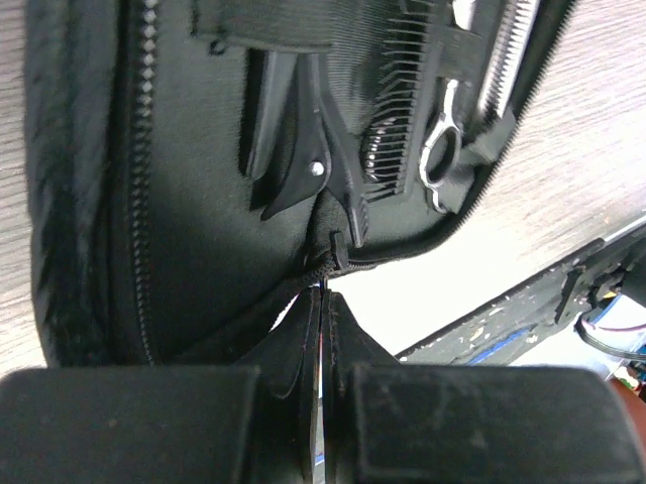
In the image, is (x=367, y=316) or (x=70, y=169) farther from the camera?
(x=367, y=316)

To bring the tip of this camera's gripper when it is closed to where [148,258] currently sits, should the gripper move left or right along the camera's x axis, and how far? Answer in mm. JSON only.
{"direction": "left", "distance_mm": 45}

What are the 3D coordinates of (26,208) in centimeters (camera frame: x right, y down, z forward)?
(-8.2, -0.9, 12.0)

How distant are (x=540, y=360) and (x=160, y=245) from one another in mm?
451

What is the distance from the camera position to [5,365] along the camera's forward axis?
0.141 meters

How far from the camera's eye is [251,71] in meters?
0.101

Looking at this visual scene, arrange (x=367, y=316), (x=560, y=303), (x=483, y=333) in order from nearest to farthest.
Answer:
(x=367, y=316) → (x=483, y=333) → (x=560, y=303)

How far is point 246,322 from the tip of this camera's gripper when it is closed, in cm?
2.6

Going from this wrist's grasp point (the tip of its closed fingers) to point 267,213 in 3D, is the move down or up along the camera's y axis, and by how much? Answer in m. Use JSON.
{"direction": "up", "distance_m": 0.027}

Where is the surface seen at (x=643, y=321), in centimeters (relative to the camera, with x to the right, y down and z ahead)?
(40.3, 10.0, 54.0)

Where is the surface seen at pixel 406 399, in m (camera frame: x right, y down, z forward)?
(0.006, 0.012, 0.032)

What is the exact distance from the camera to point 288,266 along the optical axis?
146mm

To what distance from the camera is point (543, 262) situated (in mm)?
329

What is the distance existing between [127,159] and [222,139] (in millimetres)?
23

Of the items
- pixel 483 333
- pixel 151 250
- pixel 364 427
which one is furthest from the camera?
pixel 483 333

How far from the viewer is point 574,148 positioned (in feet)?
0.856

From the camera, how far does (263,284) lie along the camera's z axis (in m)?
0.145

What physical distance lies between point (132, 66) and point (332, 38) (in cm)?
4.8

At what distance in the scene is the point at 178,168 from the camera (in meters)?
0.107

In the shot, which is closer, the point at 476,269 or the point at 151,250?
the point at 151,250

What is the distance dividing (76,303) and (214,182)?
4.7 cm

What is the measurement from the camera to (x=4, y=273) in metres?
0.126

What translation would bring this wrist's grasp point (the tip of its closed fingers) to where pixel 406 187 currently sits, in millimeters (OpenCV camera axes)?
(32, -39, 9)

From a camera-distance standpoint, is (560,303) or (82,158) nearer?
(82,158)

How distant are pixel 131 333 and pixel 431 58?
11.7cm

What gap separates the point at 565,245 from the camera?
0.335 meters
